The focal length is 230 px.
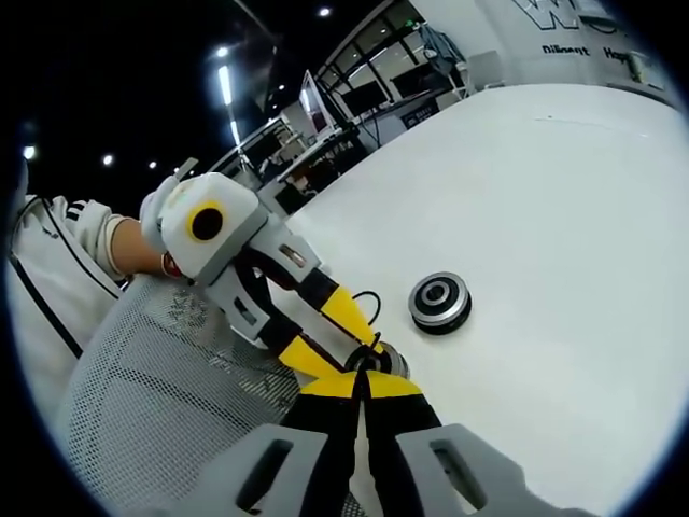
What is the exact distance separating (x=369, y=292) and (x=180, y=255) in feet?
0.53

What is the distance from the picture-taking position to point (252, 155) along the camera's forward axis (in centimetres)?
337.0

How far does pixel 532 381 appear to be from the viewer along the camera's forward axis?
83 millimetres

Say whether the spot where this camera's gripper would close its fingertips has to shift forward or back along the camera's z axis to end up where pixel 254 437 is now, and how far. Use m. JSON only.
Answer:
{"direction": "back", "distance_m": 0.079}

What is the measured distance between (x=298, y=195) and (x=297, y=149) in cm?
101.6

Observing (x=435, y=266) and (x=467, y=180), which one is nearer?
(x=435, y=266)

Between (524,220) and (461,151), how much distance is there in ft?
0.76

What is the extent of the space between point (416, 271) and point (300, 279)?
0.339 feet

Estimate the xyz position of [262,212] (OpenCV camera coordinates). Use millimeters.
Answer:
(-69, -39, 159)

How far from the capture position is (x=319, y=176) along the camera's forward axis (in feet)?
11.17

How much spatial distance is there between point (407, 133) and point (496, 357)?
28.16 inches

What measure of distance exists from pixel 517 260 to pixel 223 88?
12.693 ft

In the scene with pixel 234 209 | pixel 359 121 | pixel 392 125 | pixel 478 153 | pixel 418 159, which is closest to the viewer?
pixel 234 209

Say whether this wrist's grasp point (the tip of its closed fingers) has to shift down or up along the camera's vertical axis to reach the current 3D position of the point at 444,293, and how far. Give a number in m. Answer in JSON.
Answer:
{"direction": "up", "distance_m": 0.043}

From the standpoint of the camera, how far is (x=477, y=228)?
0.19 m

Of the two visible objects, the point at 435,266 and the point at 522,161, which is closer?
the point at 435,266

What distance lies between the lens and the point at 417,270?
198 millimetres

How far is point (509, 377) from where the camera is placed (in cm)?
9.4

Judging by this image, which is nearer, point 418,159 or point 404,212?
point 404,212

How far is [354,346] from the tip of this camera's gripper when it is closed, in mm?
52

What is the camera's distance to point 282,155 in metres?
3.67

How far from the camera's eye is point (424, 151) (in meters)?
0.41

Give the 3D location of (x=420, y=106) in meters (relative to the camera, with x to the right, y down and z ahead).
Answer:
(0.630, -1.508, 1.722)

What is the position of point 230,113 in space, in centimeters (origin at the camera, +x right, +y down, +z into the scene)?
(-233.8, -287.1, 316.0)

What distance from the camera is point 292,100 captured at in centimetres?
409.4

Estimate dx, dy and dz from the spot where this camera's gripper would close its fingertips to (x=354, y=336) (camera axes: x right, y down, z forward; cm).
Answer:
(-0.4, -1.7, 1.1)

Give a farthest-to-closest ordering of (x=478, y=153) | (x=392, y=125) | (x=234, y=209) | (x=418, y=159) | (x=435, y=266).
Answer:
(x=392, y=125), (x=418, y=159), (x=478, y=153), (x=435, y=266), (x=234, y=209)
